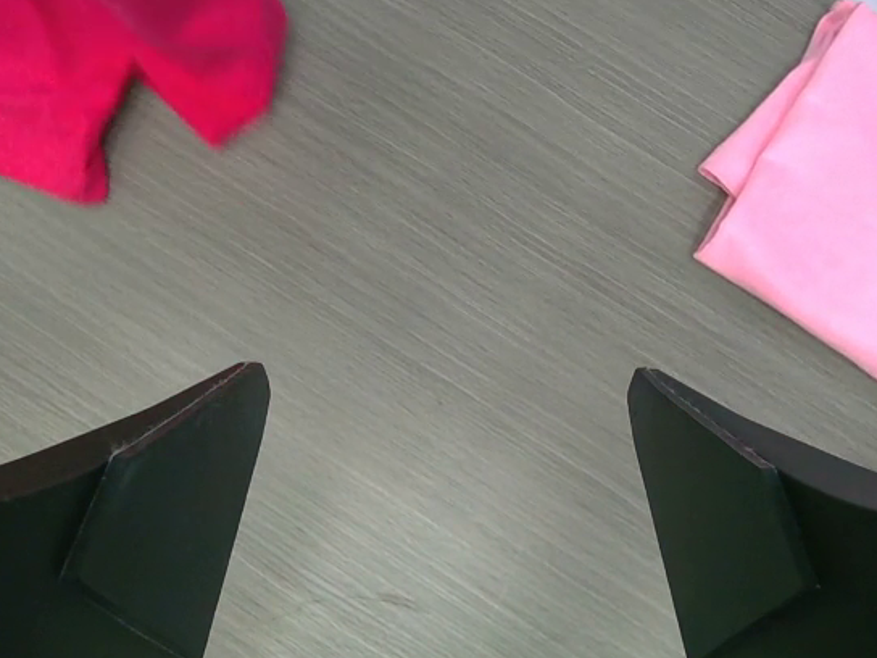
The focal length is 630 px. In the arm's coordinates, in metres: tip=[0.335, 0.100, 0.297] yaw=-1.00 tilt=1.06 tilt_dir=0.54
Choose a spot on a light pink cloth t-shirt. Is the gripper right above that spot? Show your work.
Light pink cloth t-shirt: at (842, 228)
Where the gripper would land: (424, 407)
Gap right in the image ~ 0.283 m
Gap up in the image ~ 0.122 m
Image right, in the arm's axes = (cos(yaw), sin(yaw)) = (cos(-1.00), sin(-1.00)) = (0.540, -0.841)
Image up, in the arm's axes = (-sin(yaw), cos(yaw)) = (0.841, 0.540)
Move = gap right * image right + gap up * image up = 0.283 * (0.540, -0.841) + 0.122 * (0.841, 0.540) = (0.255, -0.172) m
Target = tip + move = (0.335, 0.100) + (0.255, -0.172) = (0.590, -0.072) m
Distance to move = sqrt(0.255**2 + (-0.172)**2) = 0.308 m
Lined up (within 0.02 m)? 0.308 >= 0.02, so no
